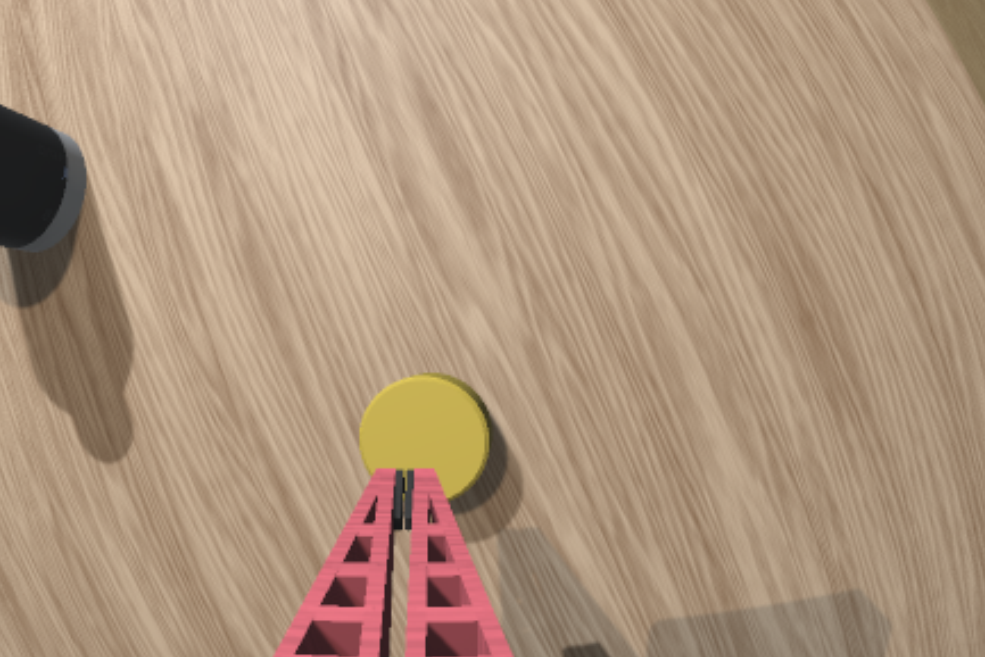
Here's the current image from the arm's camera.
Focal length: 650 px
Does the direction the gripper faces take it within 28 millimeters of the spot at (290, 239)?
Nope

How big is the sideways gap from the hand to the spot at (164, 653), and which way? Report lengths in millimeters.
123 millimeters to the left to line up with the spot at (164, 653).

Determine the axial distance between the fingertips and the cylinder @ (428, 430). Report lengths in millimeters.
63 millimeters along the approach axis.

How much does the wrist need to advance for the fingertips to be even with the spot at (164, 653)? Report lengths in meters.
0.038 meters ahead.

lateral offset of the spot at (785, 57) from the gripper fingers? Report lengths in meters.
For the spot at (785, 57): 0.153 meters to the right.

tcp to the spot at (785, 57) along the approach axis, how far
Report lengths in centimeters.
That'd be 14.3 centimeters.

